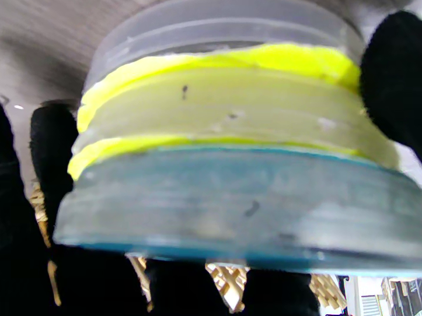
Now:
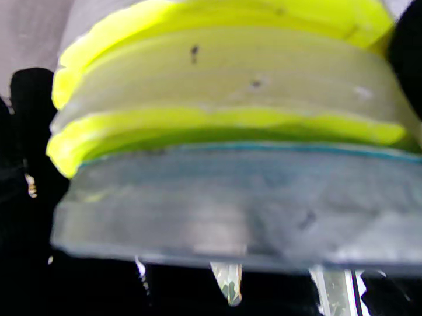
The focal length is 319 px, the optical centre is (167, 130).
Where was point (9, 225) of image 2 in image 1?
on the gripper
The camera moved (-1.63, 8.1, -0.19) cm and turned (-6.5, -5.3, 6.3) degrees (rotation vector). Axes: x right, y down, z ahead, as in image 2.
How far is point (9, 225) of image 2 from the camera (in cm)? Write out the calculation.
In image 1: it moves with the camera, so can't triangulate
Estimated depth ≈ 8.5 cm
